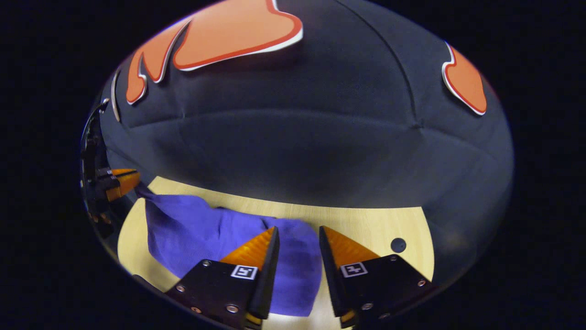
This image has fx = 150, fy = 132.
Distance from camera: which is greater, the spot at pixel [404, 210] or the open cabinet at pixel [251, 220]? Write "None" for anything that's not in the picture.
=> None
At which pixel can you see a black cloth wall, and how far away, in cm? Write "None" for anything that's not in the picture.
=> [293, 151], 22 cm
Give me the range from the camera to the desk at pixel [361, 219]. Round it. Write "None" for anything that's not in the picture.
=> approx. 36 cm
